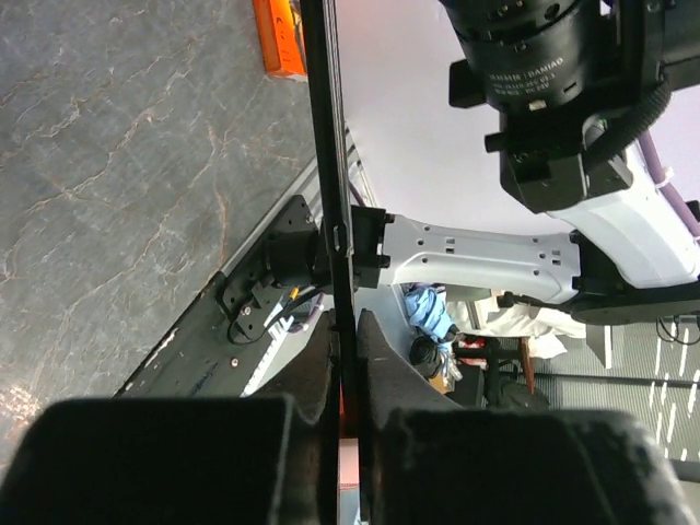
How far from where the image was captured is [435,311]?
2.938ft

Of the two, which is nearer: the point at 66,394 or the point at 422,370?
the point at 66,394

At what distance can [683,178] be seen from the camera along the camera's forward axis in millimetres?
585

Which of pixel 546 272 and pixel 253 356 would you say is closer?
pixel 546 272

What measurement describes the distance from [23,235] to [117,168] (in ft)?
0.295

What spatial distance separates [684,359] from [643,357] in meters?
0.306

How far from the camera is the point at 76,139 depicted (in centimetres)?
31.5

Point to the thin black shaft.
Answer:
(325,164)

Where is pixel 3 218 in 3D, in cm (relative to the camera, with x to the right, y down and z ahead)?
(-22.6, -2.9, 27.2)

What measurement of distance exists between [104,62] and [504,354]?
11.687 ft

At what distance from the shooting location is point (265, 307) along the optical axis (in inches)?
19.07

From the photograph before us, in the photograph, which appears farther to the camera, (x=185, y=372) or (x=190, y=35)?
(x=190, y=35)

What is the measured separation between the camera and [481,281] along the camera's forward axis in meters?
0.429

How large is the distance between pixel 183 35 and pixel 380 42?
0.301 metres

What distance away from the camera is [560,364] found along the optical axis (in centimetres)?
407.9

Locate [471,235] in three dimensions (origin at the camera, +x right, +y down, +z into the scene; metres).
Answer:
(0.115, -0.028, 0.429)

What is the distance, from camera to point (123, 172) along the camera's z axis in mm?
347

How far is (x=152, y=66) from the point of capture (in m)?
0.378
